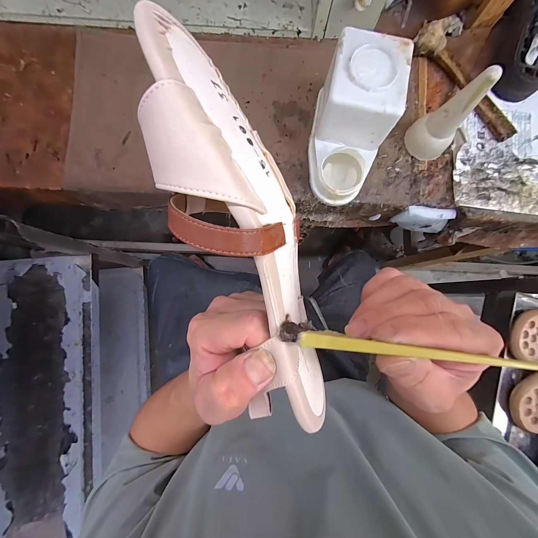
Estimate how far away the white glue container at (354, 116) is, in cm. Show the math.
Edge pixels: (376, 31), (337, 206)
Real size ≈ 26.7 cm
Apparent size = √((376 - 337)² + (206 - 31)²) = 179 px
Focal length ≈ 250 px
Depth = focal length · real size / apparent size = 250 · 26.7 / 179 = 37.3 cm
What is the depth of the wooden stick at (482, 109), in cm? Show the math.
Edge pixels: (437, 52), (509, 137)
Real size ≈ 19.1 cm
Apparent size = √((509 - 437)² + (137 - 52)²) = 111 px
Depth = focal length · real size / apparent size = 250 · 19.1 / 111 = 43.0 cm
